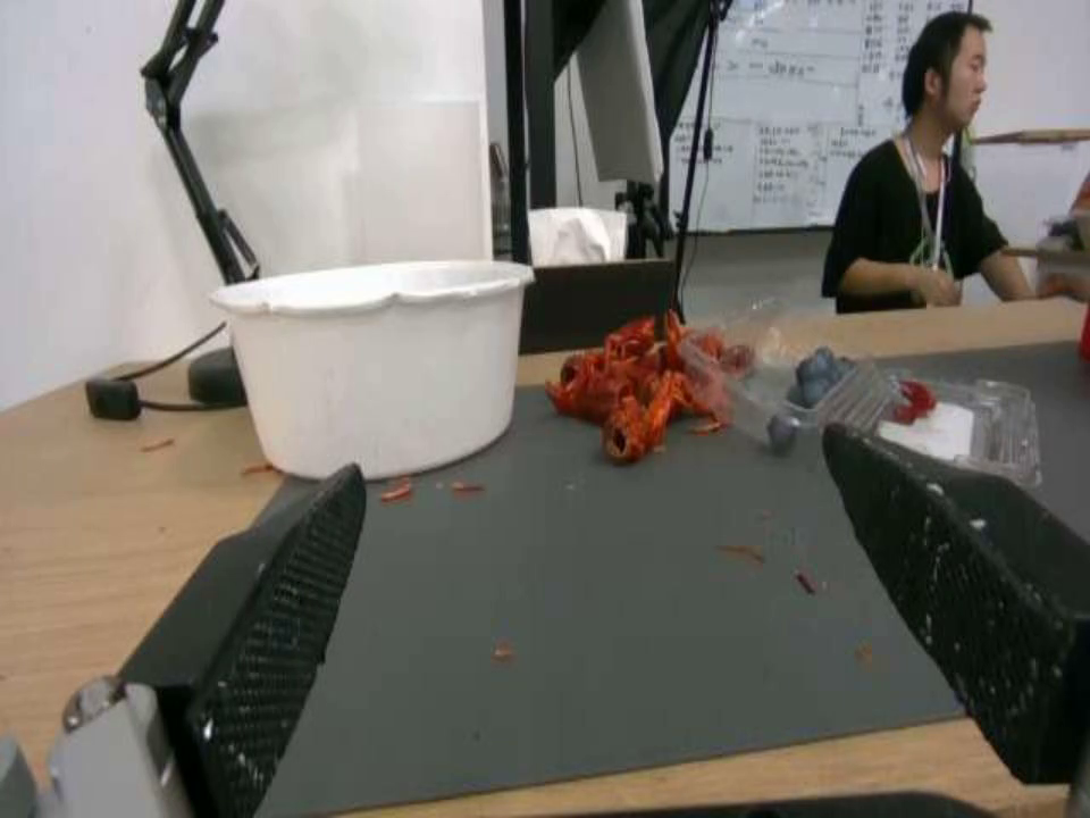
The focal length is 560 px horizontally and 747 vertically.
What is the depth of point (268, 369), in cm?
32.8
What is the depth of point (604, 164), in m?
1.55
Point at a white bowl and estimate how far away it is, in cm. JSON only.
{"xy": [380, 367], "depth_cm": 32.2}
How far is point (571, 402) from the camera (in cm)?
44.1
